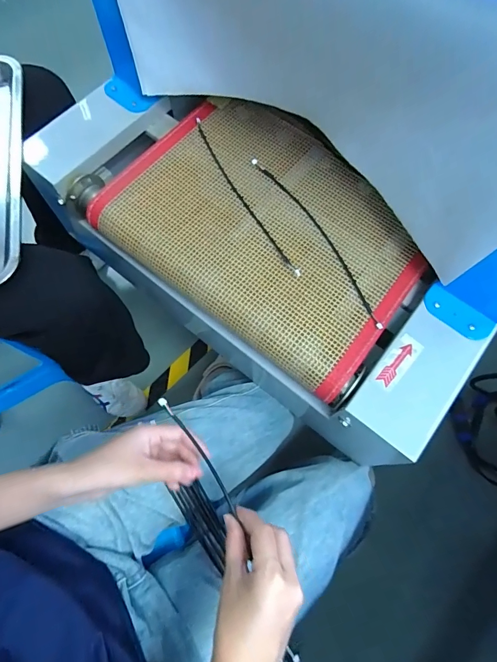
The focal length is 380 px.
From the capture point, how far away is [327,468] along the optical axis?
0.53 m

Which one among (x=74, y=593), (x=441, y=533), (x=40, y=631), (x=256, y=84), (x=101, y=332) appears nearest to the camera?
(x=40, y=631)

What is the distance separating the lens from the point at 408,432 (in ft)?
1.29

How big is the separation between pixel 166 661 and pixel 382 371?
354 mm

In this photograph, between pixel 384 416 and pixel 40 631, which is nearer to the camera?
pixel 40 631

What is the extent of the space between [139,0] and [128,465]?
51.2cm

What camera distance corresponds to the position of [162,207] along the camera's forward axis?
0.50m

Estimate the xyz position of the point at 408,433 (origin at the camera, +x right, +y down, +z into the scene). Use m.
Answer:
(0.165, 0.106, 0.393)

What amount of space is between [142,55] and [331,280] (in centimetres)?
37.5

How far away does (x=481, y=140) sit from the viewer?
12.44 inches

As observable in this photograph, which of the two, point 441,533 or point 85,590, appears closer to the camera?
point 85,590

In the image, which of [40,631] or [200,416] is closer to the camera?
[40,631]

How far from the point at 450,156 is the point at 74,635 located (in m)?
0.53

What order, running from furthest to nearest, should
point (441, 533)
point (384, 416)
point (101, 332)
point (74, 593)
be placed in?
point (441, 533) → point (101, 332) → point (384, 416) → point (74, 593)

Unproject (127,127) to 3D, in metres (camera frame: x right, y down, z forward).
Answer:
(-0.170, -0.285, 0.537)

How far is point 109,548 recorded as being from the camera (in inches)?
16.44

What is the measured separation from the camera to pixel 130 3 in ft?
1.46

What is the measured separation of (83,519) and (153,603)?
116 millimetres

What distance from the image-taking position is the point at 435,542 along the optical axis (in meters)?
1.00

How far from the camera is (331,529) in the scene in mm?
467

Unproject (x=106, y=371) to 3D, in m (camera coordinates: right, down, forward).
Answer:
(-0.306, 0.087, 0.829)

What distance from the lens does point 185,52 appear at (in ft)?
1.54

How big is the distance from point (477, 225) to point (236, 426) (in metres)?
0.37
